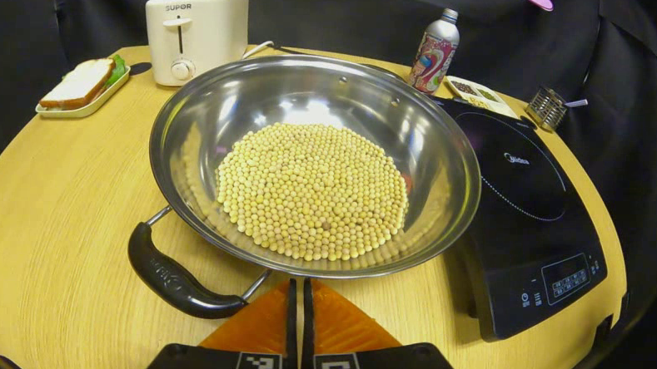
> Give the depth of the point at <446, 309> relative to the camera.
Roughly 0.177 m.
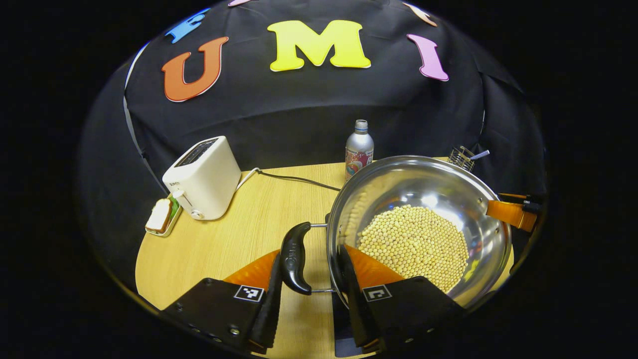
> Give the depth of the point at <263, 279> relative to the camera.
Roughly 0.085 m.
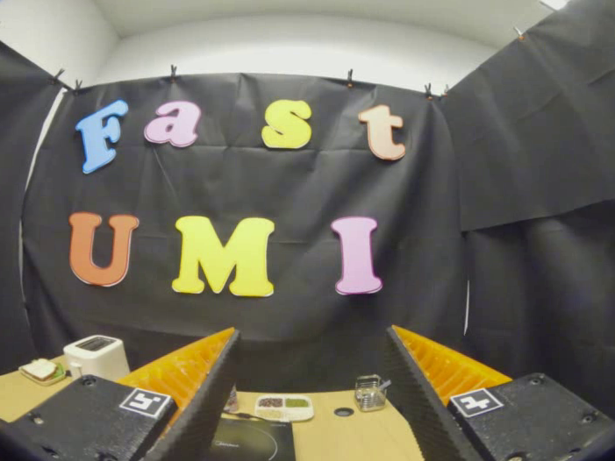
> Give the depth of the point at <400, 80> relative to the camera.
Roughly 1.217 m.
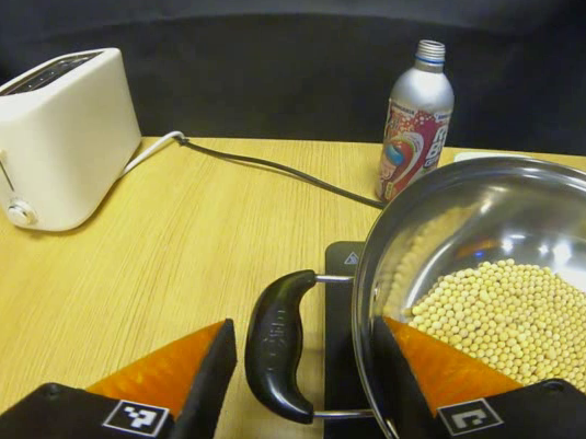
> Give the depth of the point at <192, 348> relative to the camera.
Roughly 0.126 m.
